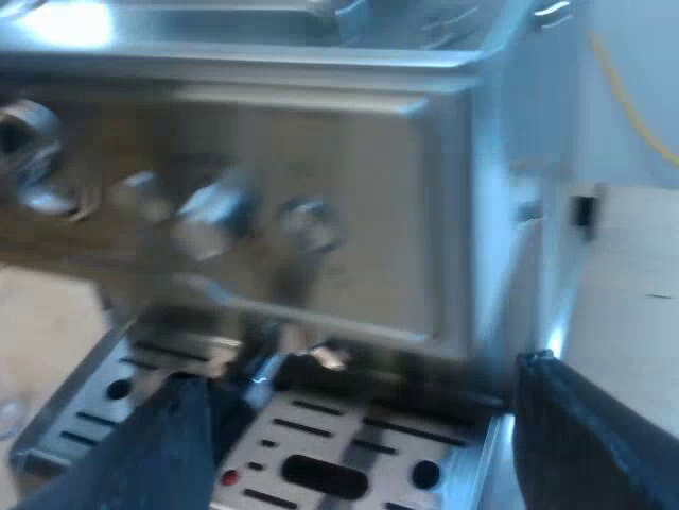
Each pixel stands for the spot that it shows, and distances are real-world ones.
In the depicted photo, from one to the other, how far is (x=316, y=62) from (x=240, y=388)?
17.1 cm

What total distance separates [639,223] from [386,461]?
1.139ft

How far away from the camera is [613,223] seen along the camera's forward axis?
0.58 meters

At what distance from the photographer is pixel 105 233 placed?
0.23 meters

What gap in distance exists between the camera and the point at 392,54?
161 millimetres

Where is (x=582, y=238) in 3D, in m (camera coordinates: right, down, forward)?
(0.198, -0.024, 0.551)

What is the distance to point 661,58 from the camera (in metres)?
0.62

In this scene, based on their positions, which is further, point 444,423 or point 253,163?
point 444,423

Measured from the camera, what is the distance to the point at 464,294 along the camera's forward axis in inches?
7.53

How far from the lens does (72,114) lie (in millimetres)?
202

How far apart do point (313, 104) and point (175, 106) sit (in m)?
0.04

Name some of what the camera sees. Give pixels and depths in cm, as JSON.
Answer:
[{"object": "slotted drip tray", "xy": [318, 425], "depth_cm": 40.1}]

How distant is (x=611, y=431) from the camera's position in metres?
0.09

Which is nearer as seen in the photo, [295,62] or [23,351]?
[295,62]

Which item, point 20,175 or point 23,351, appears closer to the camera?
point 20,175

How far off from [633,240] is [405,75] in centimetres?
47.0

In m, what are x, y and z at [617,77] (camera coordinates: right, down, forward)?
(0.265, -0.187, 0.642)

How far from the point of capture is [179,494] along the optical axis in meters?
0.10
